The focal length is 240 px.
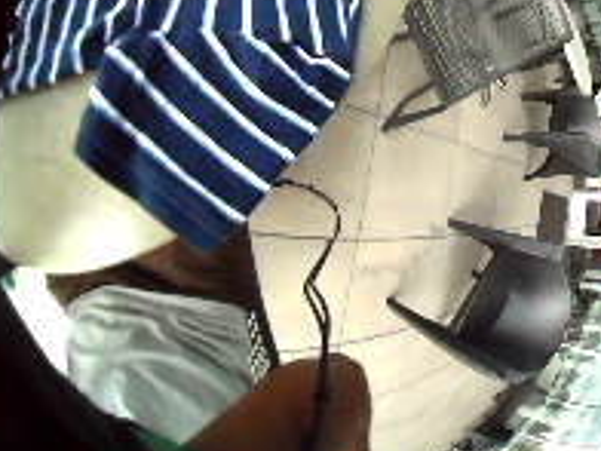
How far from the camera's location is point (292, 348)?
122.8 cm

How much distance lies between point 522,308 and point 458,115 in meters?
1.255

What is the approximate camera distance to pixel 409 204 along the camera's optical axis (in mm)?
1181

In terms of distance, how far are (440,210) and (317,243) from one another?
77.8cm

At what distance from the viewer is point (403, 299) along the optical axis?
4.496 feet

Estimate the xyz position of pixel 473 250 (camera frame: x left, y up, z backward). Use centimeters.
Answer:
(-123.3, -27.1, -150.4)

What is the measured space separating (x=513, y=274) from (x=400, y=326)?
74.8 centimetres

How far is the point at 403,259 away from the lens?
1.276 meters

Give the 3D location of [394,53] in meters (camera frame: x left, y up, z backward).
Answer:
(-0.451, 0.841, -0.900)

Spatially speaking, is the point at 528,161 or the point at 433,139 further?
the point at 528,161

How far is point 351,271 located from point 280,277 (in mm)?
344

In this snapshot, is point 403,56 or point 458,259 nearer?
point 403,56

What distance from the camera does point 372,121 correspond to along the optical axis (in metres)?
0.981

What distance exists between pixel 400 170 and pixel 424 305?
0.950m

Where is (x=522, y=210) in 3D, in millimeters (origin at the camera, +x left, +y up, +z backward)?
(-2083, -38, -1687)

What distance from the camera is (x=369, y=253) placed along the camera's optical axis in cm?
119.1

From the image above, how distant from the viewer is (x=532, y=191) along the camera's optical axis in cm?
169.6

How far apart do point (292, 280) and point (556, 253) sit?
3.952 feet

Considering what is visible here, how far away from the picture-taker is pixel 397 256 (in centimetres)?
125.4

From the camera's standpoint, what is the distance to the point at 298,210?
100.8cm

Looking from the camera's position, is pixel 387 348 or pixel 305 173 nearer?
pixel 305 173
